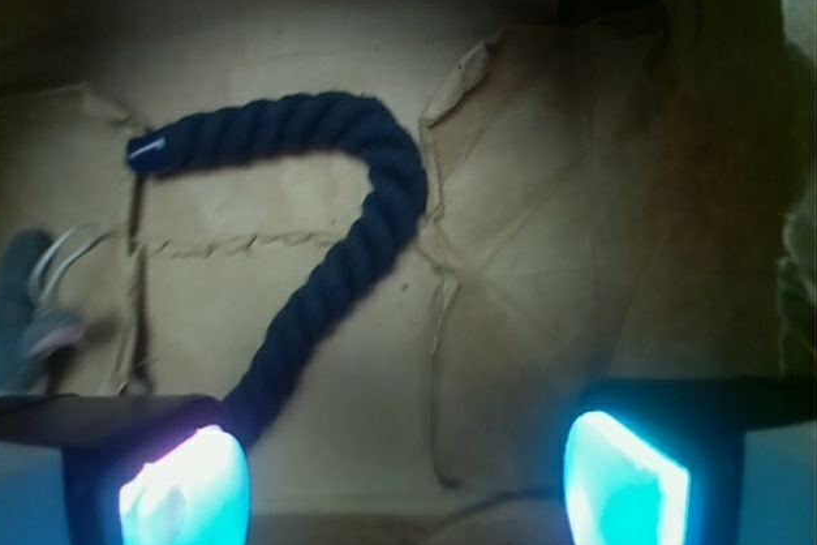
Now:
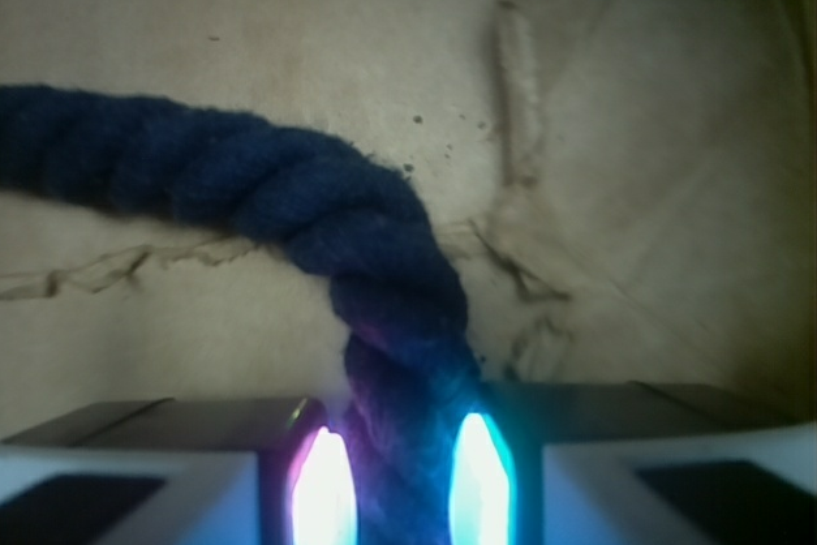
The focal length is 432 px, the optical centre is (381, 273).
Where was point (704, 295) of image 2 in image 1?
[517, 276]
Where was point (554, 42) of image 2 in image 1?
[455, 151]
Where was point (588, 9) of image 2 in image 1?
[474, 135]
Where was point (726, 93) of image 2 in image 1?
[542, 178]
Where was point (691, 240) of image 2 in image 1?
[513, 250]
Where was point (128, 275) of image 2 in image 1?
[246, 248]
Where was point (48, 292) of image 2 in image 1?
[206, 255]
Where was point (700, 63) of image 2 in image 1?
[530, 163]
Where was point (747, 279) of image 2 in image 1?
[541, 270]
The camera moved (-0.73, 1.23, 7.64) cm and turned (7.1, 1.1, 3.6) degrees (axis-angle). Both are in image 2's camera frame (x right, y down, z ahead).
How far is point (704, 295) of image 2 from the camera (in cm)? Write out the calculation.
Match in image 1: (517, 276)
Lens distortion: too large to triangulate
Estimated depth ≈ 6.3 cm
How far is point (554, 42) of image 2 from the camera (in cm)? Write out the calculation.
Match in image 1: (455, 151)
Lens distortion: too large to triangulate
Estimated depth ≈ 6.3 cm
